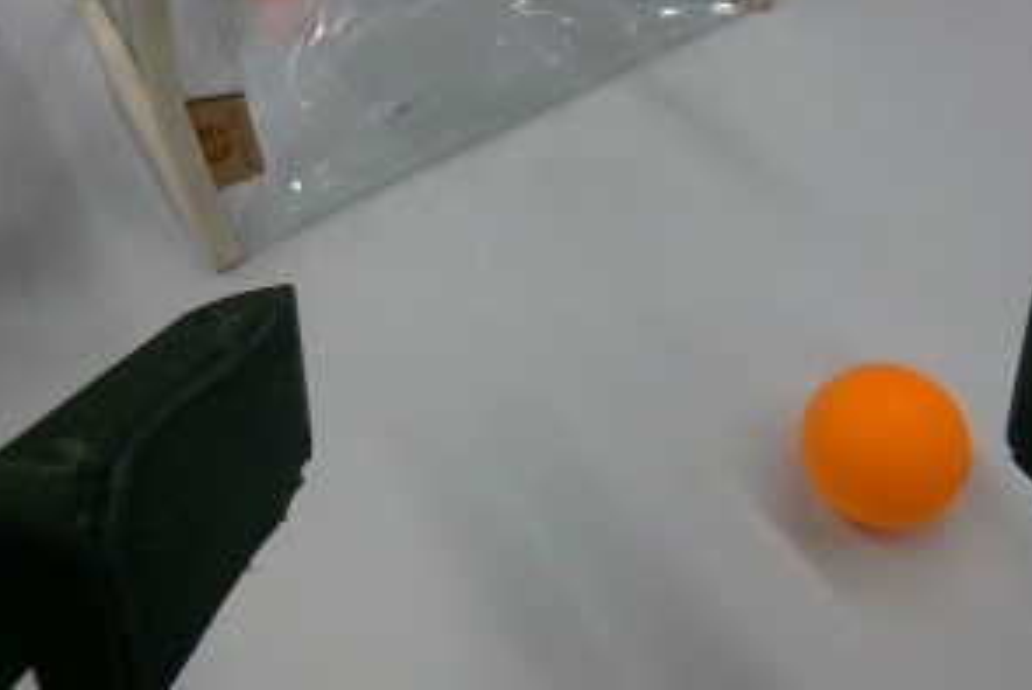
(1) Does the orange ball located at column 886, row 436 exceed the width that fits between gripper fingers opened to 1.9 cm? Yes or no?
Solution: Yes
(2) Centring the orange ball horizontally in the frame: does it need to travel right or left?
Solution: left
